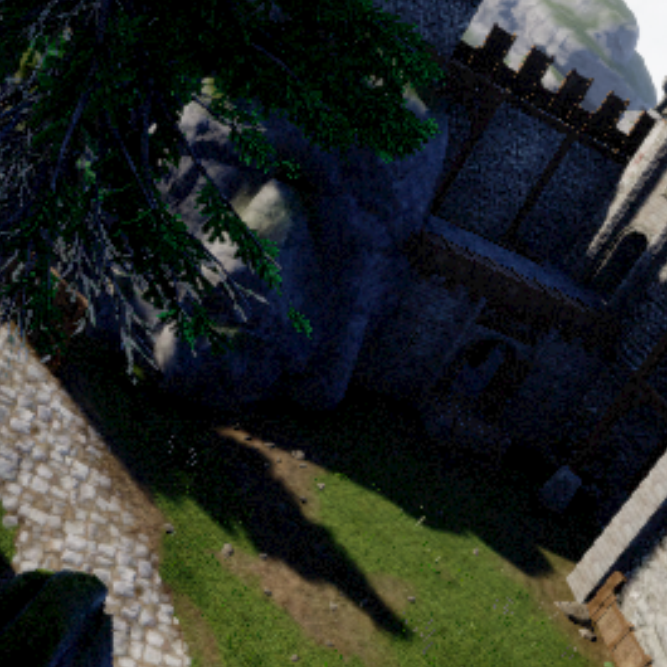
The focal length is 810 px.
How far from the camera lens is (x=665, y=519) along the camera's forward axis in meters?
22.4

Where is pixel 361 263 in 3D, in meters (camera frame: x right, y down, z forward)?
(0.88, -2.30, 25.01)

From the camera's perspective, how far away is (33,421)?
17.3m

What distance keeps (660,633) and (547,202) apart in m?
18.1

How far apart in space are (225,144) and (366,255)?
5.51m

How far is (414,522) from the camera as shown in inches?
904

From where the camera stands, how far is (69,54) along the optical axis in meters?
6.09

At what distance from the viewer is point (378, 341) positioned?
27.6 metres

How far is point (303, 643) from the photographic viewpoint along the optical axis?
1751 centimetres

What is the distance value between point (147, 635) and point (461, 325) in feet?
51.2

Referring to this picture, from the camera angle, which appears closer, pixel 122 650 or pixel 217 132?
pixel 122 650

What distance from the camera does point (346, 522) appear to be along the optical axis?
70.2 ft

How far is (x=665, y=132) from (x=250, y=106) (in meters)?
17.2

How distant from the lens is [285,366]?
938 inches

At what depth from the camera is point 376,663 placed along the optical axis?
18.1 m

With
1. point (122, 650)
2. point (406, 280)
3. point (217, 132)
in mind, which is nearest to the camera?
point (122, 650)

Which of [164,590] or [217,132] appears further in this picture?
[217,132]

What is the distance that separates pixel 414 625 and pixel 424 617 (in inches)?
17.2

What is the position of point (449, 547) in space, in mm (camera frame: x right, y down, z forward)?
(3205, 5770, 22780)

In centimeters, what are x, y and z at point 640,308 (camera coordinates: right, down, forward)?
(1111, -103, 2897)

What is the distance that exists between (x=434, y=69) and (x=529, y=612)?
19.6 m

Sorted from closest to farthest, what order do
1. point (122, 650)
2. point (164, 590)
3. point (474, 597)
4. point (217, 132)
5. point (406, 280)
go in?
1. point (122, 650)
2. point (164, 590)
3. point (474, 597)
4. point (217, 132)
5. point (406, 280)

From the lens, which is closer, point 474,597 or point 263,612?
point 263,612
